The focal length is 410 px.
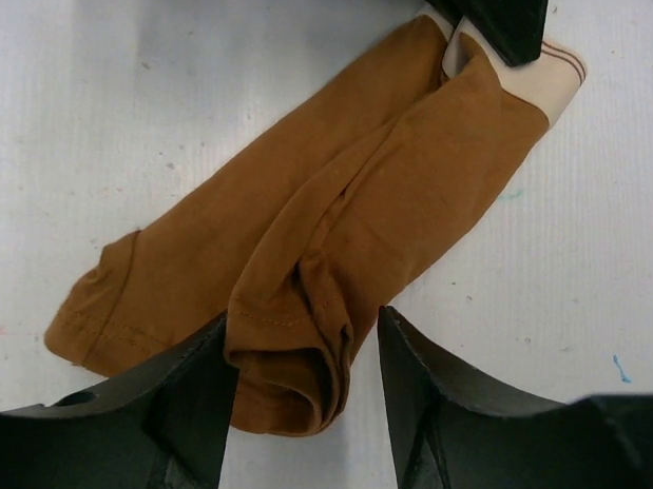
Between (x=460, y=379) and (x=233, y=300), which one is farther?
(x=233, y=300)

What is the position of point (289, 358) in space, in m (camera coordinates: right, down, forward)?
(-0.014, 0.043, 0.154)

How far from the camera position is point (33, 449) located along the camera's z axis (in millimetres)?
46

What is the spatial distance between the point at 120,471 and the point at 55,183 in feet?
0.493

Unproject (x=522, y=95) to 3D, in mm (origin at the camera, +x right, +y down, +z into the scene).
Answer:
(84, -64, 174)

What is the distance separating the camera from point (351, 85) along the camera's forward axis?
0.592ft

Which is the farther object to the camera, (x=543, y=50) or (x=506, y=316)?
(x=506, y=316)

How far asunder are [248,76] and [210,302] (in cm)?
10.1

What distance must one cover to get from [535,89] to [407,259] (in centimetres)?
9.4

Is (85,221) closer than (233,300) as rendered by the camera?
No

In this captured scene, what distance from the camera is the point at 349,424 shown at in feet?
0.600

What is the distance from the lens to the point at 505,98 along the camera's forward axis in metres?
0.171

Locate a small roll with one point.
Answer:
(298, 379)

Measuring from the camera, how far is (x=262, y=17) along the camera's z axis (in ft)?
0.610

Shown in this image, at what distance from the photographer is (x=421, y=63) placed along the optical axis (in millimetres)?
178

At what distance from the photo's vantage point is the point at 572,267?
0.200 meters

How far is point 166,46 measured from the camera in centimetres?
18.0
